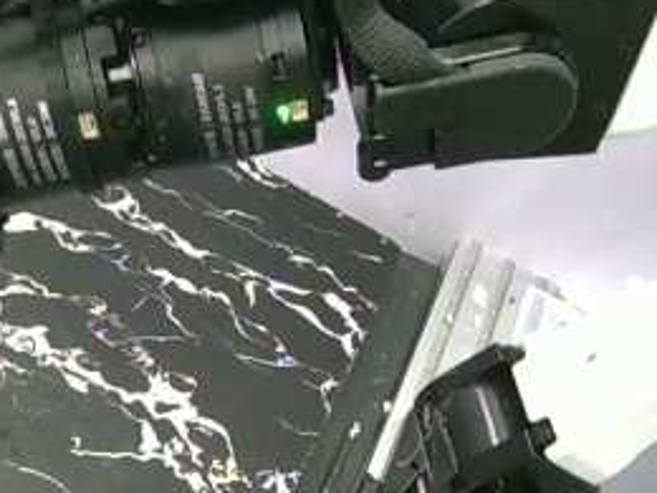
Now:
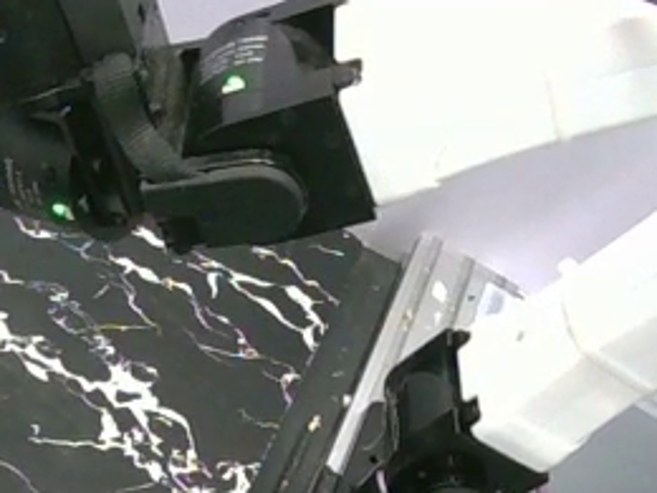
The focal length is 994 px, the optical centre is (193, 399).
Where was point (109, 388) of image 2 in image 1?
[149, 399]
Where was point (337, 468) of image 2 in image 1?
[378, 476]
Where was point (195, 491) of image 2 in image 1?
out of view
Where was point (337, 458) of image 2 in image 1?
[378, 465]
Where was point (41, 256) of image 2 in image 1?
[80, 269]
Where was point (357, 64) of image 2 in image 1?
moved
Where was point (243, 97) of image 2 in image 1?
moved
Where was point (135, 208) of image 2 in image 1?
moved
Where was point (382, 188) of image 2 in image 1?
moved
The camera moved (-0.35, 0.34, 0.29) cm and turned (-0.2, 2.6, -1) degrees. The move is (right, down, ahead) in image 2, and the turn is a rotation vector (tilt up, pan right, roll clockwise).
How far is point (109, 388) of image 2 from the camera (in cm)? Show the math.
In image 1: (149, 399)
Lens distortion: small
Without the rotation = (149, 399) rotated by (0.2, -2.6, 1) degrees = (104, 394)
Disparity in y = 394 − 388 = 6 px, too small to triangulate
Estimated depth ≈ 58.6 cm
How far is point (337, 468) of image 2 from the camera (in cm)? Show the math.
In image 1: (378, 476)
Lens distortion: small
Without the rotation = (378, 476) rotated by (0.2, -2.6, 1) degrees = (330, 475)
Disparity in x = 330 − 337 = -7 px, too small to triangulate
Estimated depth ≈ 61.6 cm
